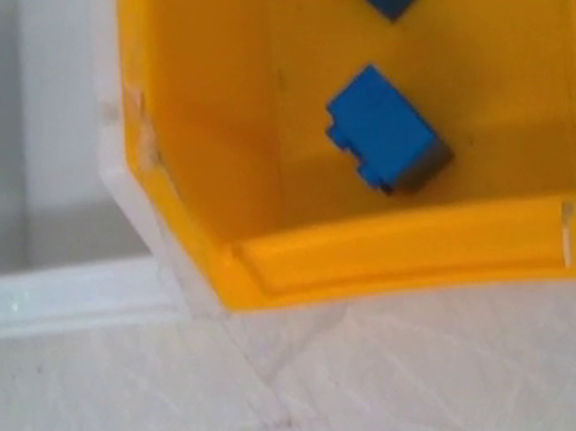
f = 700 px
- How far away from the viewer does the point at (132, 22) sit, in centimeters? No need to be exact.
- 19 cm
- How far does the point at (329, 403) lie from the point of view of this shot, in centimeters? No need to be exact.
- 24 cm
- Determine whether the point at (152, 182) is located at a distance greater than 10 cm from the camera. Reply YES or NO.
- YES
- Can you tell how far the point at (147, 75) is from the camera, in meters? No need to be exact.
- 0.19 m
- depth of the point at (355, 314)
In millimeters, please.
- 239 mm
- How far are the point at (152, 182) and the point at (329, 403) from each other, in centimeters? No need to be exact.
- 10 cm
